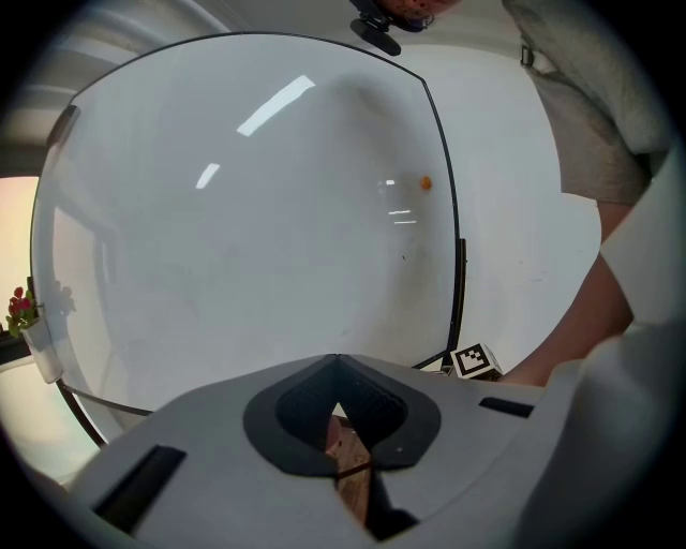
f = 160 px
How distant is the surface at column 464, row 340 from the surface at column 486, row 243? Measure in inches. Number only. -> 17.8
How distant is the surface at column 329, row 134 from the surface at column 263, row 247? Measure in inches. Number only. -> 8.9
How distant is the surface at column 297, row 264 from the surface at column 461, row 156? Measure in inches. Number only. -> 33.3
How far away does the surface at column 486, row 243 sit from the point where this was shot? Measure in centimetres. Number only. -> 55.7
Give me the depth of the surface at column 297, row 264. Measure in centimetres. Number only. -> 23.5
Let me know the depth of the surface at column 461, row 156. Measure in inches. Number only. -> 20.8
